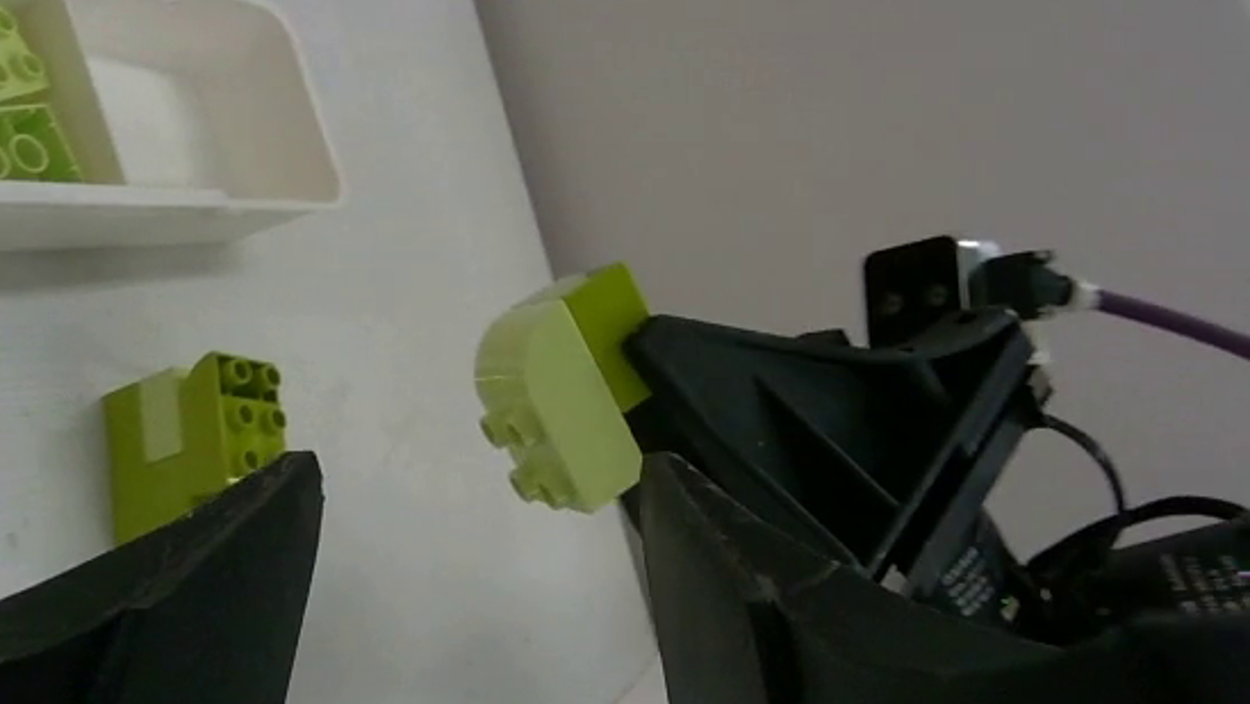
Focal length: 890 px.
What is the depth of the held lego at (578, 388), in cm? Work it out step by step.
Actual size ~ 3.9 cm
Edges: (479, 391), (645, 387)
Size in pixels = sqrt((645 - 479)**2 + (391 - 387)**2) = 166 px
Distance from the camera = focal length * actual size / size in pixels = 890 * 3.9 / 166 = 20.9 cm
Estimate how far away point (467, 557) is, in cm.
52.4
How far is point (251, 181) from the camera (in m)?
0.414
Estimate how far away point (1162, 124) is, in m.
0.644
